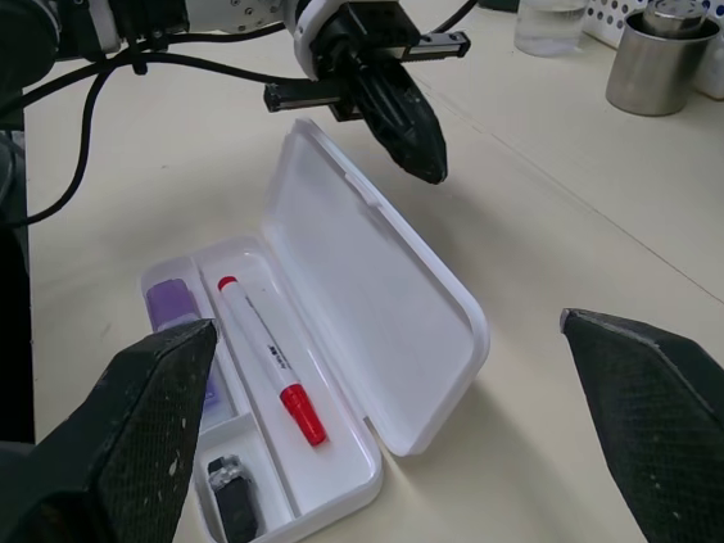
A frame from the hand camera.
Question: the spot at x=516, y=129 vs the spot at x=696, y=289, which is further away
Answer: Of the pair the spot at x=516, y=129 and the spot at x=696, y=289, the one farther out is the spot at x=516, y=129.

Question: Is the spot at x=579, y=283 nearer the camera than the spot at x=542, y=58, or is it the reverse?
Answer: Of the spot at x=579, y=283 and the spot at x=542, y=58, nearest the camera position is the spot at x=579, y=283.

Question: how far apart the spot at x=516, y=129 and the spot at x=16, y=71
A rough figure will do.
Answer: The spot at x=516, y=129 and the spot at x=16, y=71 sit about 39 centimeters from each other.

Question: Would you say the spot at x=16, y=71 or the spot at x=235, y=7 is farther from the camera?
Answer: Out of the spot at x=16, y=71 and the spot at x=235, y=7, the one further from the camera is the spot at x=235, y=7.

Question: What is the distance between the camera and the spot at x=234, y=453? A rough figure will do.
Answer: From the lens, the spot at x=234, y=453 is about 26 centimeters away.

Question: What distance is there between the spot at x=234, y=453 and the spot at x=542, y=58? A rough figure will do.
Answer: The spot at x=234, y=453 and the spot at x=542, y=58 are 53 centimeters apart.

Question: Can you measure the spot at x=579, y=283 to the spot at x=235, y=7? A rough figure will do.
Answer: The direct distance between the spot at x=579, y=283 and the spot at x=235, y=7 works out to 27 centimeters.

